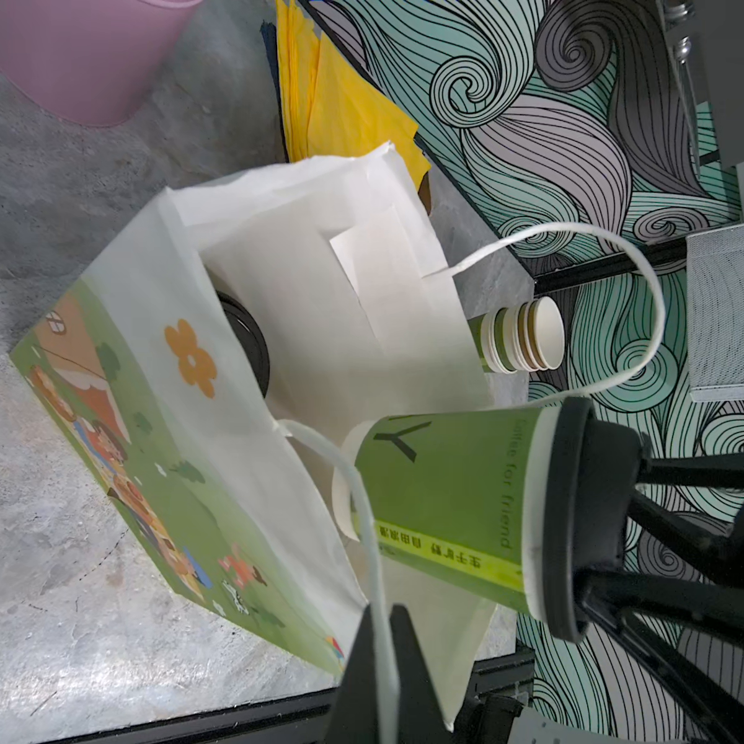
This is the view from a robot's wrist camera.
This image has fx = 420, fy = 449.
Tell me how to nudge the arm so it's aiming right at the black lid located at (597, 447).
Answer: 3.1 inches to the right and 0.1 inches up should do it.
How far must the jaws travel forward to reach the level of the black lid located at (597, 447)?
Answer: I'd say 2.3 inches.
